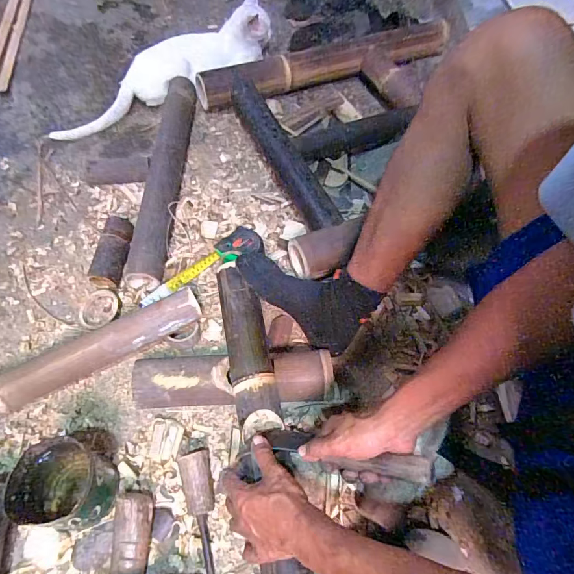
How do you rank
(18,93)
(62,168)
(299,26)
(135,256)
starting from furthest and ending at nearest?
(299,26) > (18,93) > (62,168) > (135,256)

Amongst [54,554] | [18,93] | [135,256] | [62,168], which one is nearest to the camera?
[54,554]

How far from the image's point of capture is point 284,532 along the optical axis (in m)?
0.400

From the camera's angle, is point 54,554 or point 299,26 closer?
point 54,554

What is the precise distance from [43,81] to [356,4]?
89.5 cm

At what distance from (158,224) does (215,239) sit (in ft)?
0.367

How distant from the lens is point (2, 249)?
2.376 ft

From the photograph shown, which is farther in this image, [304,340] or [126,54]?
[126,54]

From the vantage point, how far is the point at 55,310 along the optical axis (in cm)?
67.3

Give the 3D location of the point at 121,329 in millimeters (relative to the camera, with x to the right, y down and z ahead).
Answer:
(-254, 66, 577)

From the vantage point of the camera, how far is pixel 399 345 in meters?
0.682

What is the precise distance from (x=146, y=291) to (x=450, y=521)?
0.602 metres

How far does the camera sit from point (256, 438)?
0.507 metres

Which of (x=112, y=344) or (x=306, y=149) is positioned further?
(x=306, y=149)

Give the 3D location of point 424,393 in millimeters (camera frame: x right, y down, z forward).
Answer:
(148, 117, 423)

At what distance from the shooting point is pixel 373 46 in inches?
37.70

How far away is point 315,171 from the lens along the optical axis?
84.2 centimetres

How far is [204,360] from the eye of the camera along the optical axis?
23.66 inches

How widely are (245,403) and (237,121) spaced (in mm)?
669

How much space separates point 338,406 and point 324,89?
0.781 metres

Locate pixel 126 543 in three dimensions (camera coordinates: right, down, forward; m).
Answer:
(-0.207, 0.331, 0.474)

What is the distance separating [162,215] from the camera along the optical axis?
755mm

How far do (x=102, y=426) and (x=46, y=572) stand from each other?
0.625 feet
